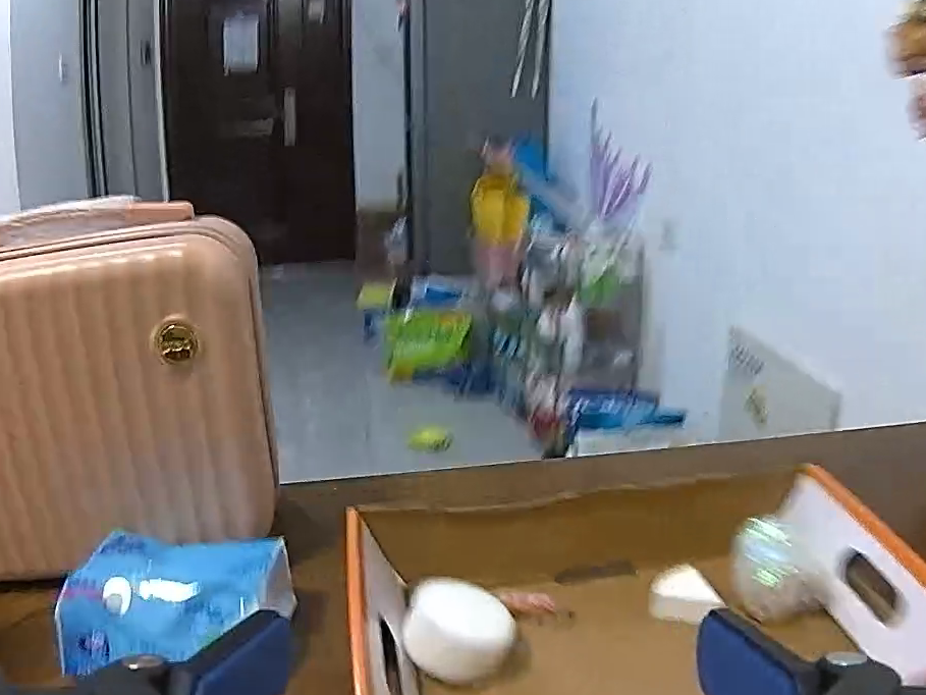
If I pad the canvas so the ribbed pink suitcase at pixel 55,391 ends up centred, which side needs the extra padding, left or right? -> left
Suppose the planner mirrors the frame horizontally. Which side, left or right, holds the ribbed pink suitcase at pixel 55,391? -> right
